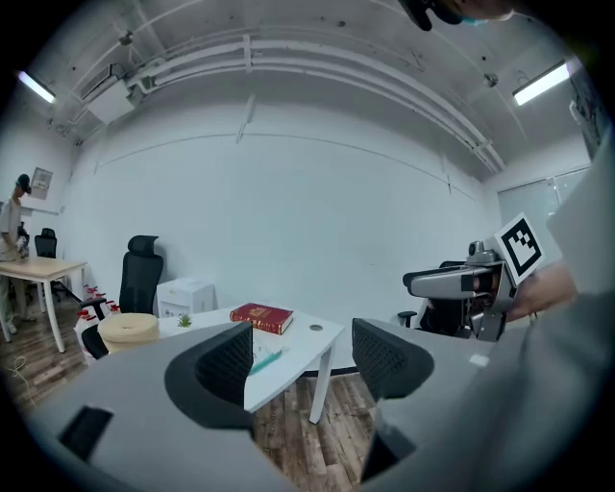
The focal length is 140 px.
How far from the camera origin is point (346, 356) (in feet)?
3.719

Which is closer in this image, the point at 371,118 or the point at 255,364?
the point at 255,364

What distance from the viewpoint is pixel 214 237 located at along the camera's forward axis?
1.033 meters

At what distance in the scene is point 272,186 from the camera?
3.581ft

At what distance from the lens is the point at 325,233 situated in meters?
1.132

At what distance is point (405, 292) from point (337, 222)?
3.100 feet

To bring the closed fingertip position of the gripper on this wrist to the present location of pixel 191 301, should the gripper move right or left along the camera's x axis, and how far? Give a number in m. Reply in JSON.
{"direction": "left", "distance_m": 0.708}

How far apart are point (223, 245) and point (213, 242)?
0.087 meters

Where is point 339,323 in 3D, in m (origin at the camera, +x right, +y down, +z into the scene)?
(0.279, 0.644, 1.131)

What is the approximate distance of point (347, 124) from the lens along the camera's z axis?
119.1cm

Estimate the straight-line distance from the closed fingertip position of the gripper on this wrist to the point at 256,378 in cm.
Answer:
40.2

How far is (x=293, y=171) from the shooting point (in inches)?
43.80

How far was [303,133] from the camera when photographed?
1.126 meters

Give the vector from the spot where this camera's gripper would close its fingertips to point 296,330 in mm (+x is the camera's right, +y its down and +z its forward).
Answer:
(-55, 334, 515)

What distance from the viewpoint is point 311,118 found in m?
1.156

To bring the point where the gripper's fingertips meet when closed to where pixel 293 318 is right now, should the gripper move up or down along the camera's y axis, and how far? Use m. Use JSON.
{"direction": "down", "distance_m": 0.339}

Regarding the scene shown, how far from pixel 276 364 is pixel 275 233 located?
0.861 m

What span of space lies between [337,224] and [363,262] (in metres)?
0.388

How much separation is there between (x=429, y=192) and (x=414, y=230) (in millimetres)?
530

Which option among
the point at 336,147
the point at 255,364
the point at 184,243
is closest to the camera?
the point at 255,364

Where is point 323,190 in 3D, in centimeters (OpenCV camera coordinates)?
(13.7, -46.1, 113.7)

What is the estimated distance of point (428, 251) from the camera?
125.5 centimetres

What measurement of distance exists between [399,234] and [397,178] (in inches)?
22.56

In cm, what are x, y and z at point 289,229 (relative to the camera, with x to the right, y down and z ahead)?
(-12.9, -13.8, 110.1)

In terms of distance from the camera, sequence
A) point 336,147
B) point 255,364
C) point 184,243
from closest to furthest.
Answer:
point 255,364 < point 184,243 < point 336,147

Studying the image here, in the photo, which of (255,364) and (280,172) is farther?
(280,172)

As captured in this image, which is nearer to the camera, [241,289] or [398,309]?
[241,289]
